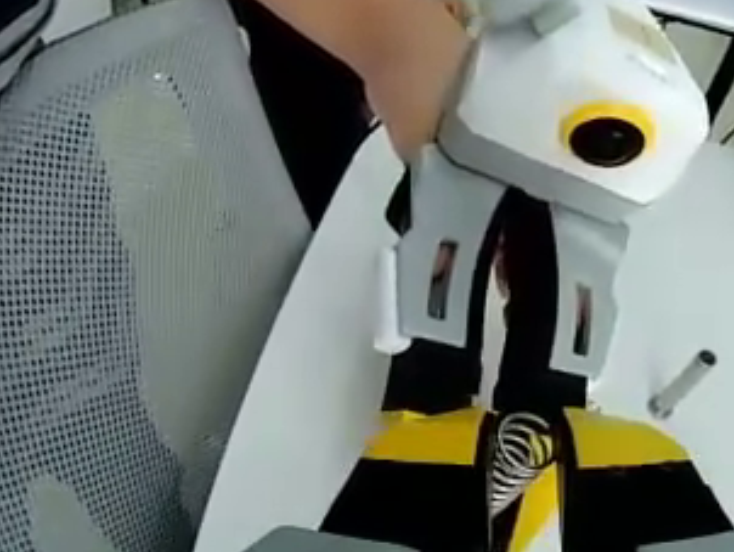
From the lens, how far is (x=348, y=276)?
33.4 centimetres

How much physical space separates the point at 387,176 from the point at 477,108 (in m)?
0.28

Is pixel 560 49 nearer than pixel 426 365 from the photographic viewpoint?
Yes

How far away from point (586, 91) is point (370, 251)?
0.795ft

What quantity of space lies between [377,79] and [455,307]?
11.1 centimetres

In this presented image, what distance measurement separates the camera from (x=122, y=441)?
0.22 metres

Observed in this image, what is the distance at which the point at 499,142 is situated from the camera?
0.14m

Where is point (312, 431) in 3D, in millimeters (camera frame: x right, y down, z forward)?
(-31, 80, 258)

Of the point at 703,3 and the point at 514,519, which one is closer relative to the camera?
the point at 514,519

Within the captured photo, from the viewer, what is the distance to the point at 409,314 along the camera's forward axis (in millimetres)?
152

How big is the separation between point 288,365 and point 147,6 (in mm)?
200

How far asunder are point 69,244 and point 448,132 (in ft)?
0.55

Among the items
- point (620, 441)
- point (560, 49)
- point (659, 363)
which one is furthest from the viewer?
point (659, 363)

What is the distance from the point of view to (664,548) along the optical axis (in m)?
0.06

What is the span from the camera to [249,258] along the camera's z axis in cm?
30.4

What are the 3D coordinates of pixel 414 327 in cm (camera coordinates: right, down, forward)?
(1.4, 1.5, 15.1)

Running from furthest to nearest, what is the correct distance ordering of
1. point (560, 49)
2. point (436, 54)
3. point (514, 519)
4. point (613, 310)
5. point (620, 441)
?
point (436, 54) > point (613, 310) > point (514, 519) > point (560, 49) > point (620, 441)

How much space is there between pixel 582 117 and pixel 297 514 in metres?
0.21

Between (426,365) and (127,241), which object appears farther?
(127,241)

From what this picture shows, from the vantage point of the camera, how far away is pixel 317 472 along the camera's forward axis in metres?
0.24

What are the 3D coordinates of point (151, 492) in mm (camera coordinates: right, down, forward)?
(-116, 111, 232)

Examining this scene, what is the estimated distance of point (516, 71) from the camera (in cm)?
12.5

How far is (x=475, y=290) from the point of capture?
0.16 m
